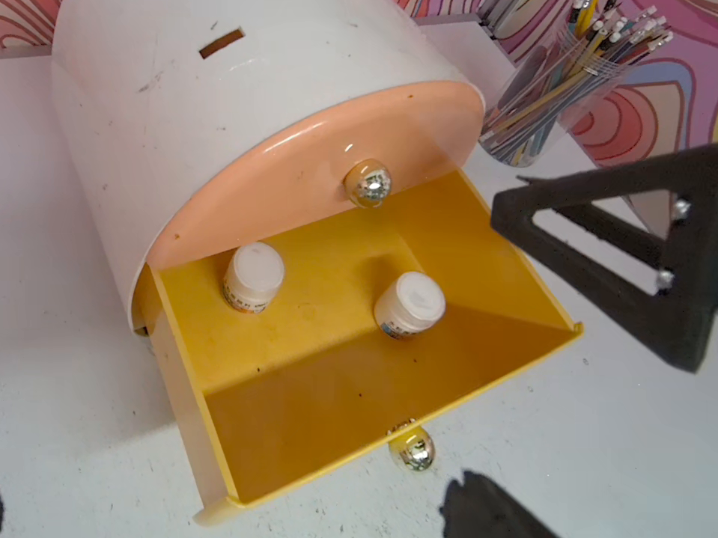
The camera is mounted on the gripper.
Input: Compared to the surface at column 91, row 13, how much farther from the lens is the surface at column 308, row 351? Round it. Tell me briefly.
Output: Approximately 8 centimetres.
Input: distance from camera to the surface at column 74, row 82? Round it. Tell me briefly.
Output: 25 centimetres from the camera.
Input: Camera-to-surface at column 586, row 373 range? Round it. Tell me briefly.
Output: Depth: 56 centimetres.
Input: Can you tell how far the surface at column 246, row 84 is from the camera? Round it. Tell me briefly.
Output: Looks like 21 centimetres.
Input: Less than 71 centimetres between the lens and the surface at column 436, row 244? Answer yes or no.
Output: Yes.
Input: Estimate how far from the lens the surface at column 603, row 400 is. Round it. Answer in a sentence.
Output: The surface at column 603, row 400 sits about 55 centimetres away.
